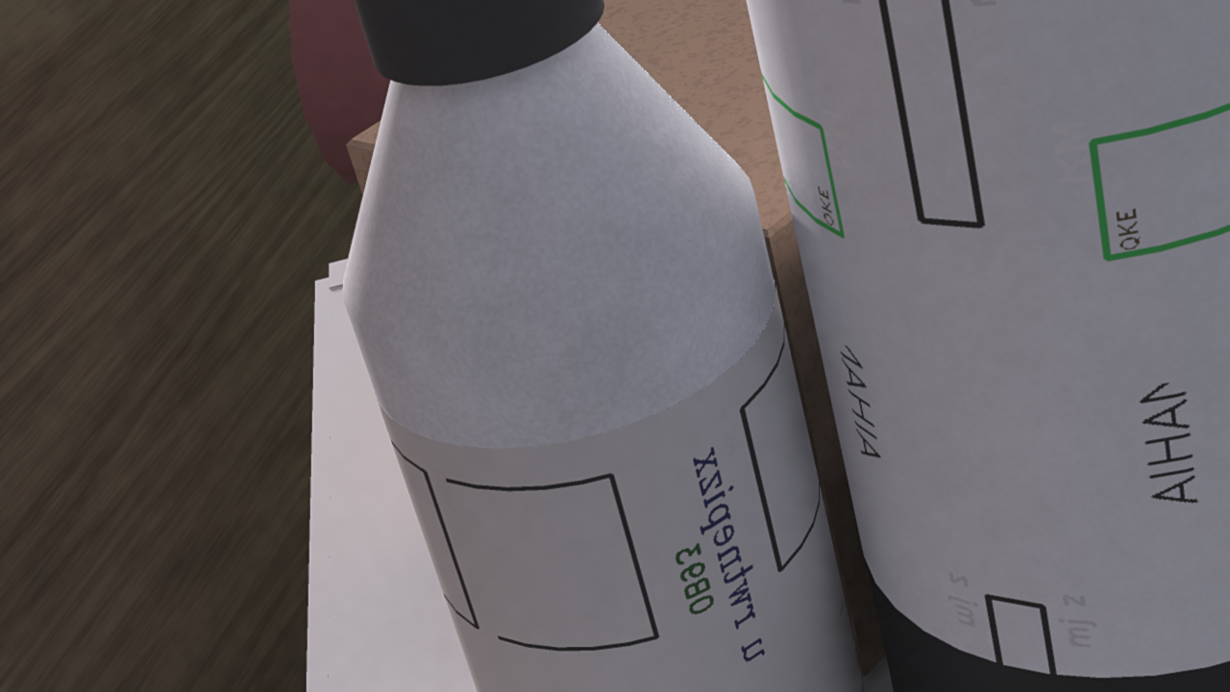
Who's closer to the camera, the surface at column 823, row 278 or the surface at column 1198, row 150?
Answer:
the surface at column 1198, row 150
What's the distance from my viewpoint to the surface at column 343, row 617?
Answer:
approximately 0.390 m
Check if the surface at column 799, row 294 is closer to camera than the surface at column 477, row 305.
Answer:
no
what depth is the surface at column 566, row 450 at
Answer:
approximately 0.267 m
